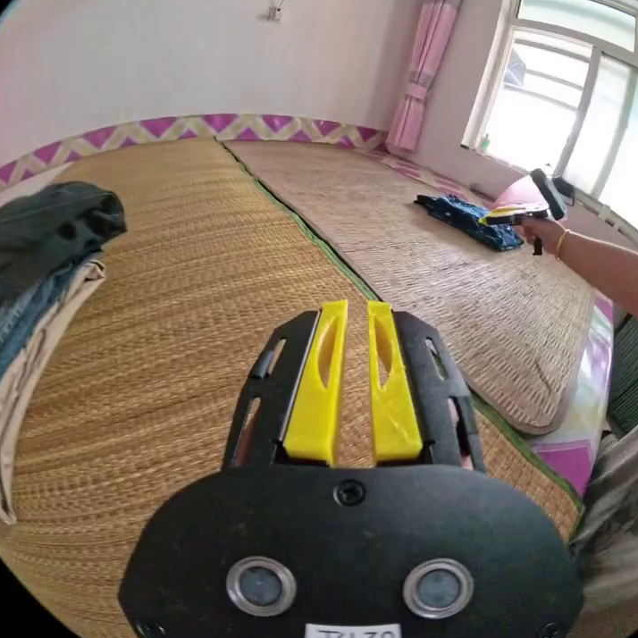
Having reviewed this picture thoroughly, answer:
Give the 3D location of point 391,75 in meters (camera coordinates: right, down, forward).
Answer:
(0.706, -2.772, 1.942)

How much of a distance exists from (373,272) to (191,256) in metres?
0.423

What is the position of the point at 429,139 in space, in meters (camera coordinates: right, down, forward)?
(1.163, -1.998, 2.169)

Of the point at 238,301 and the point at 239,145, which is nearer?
the point at 238,301

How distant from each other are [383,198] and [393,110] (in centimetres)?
236.8

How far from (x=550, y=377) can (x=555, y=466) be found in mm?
229

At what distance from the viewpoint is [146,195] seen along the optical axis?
2.505 ft

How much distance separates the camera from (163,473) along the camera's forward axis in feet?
0.768

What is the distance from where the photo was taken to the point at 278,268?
0.526m

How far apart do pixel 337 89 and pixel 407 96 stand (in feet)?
2.571

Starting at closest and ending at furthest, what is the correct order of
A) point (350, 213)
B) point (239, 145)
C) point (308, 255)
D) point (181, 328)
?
point (181, 328) < point (308, 255) < point (350, 213) < point (239, 145)

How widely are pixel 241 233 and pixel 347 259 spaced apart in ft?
0.914

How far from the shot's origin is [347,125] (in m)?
2.316

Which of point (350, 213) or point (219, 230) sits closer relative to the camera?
point (219, 230)

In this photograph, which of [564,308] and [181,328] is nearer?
[181,328]

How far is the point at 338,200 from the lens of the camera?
36.92 inches

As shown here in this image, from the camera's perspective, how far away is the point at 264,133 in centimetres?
206.2

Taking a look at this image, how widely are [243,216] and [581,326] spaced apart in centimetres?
117.3

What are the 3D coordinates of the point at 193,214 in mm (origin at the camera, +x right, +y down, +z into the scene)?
(-383, -297, 669)

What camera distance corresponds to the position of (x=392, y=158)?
91.63 inches

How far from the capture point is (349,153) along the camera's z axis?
201.8cm

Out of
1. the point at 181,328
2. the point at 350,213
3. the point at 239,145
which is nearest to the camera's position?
the point at 181,328

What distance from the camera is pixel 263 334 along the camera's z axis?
397 mm
